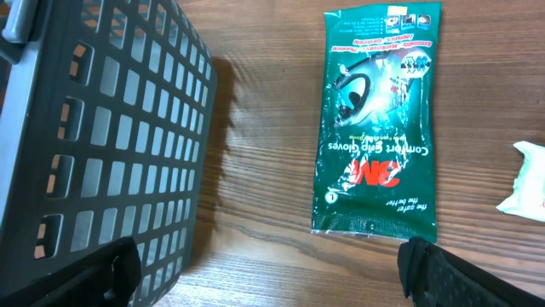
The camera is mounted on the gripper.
[request] Along the viewing direction, how far away is the spot at pixel (13, 157)? A rough figure will do. Reply in plain English.
[reply] About 5 in from the camera.
[request] What's the extra depth of the spot at pixel (452, 245) beyond the spot at pixel (121, 44)? A rough figure will do. Reply in plain English.
[reply] My estimate is 4 in.
[request] What depth does the camera see the spot at pixel (382, 129) at? A rough figure will do. Reply in plain English.
[reply] Maybe 13 in.
[request] Where along the depth axis is the spot at pixel (501, 194), counting from the camera? A rough figure will do. Reply in plain English.
[reply] It's 12 in away.
[request] Where along the depth axis is the spot at pixel (475, 59), counting from the camera? A rough figure will do. Reply in plain English.
[reply] About 13 in from the camera.
[request] Camera-to-spot at pixel (494, 52) range? A rough figure will do. Reply in plain English.
[reply] Its depth is about 13 in.
